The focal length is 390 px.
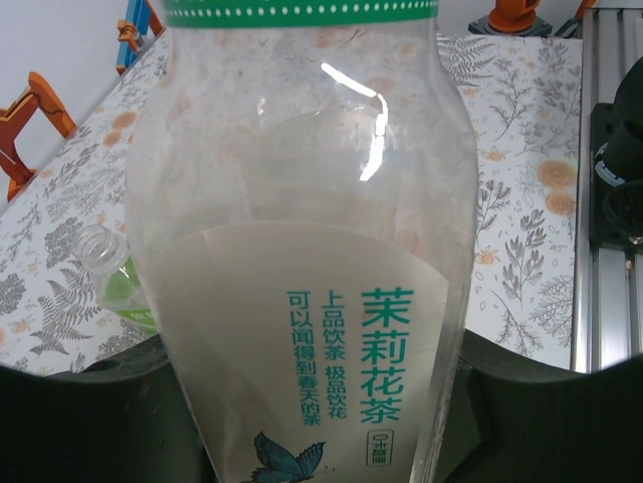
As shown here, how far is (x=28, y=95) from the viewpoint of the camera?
587mm

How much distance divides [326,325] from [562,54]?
2.079 feet

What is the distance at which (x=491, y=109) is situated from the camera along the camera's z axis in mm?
498

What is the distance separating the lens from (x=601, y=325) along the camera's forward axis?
34.0cm

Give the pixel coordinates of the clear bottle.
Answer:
(301,252)

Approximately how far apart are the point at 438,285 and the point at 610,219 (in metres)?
0.42

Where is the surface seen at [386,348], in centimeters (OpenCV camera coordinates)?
(1.1, 1.7, 6.4)

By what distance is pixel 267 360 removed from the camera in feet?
0.22

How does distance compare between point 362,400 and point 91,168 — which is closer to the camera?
point 362,400

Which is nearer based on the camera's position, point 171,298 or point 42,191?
point 171,298

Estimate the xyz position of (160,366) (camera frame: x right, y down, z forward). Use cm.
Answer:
(-2.9, 2.2, 7.1)

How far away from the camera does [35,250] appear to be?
499 millimetres

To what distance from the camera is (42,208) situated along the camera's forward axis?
538 millimetres

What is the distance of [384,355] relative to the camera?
65mm

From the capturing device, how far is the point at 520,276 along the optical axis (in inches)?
14.81

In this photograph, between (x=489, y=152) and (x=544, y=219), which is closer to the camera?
(x=544, y=219)

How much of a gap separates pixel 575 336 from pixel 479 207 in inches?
6.08
